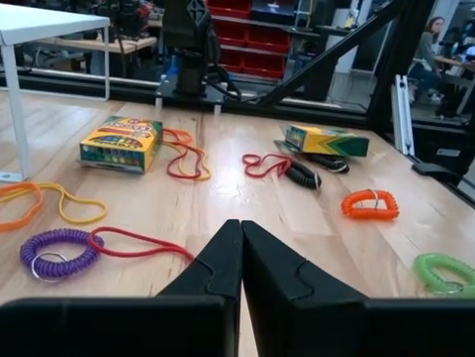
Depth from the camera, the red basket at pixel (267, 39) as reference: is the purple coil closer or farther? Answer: Closer.
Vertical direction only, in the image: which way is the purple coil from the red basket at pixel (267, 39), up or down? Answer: Down.
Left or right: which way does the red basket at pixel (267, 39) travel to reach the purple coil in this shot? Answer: Left.
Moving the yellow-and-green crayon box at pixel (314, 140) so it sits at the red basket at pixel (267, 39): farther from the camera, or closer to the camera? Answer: Farther.
